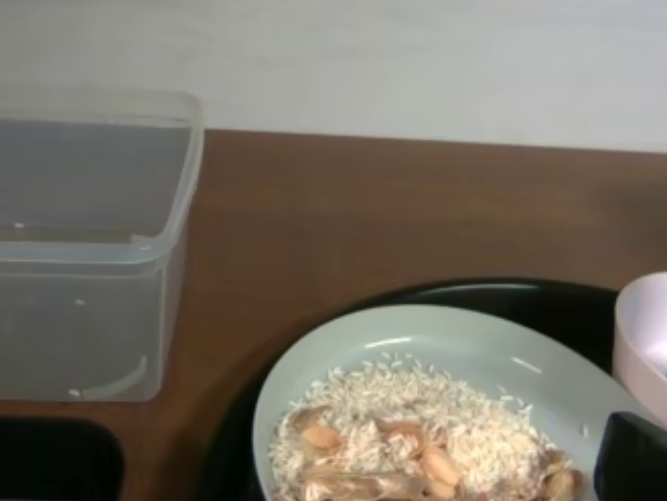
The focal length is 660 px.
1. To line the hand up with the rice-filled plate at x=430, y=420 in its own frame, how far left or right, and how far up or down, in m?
0.064 right, 0.132 down
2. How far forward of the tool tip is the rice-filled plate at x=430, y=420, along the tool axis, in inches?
5.8
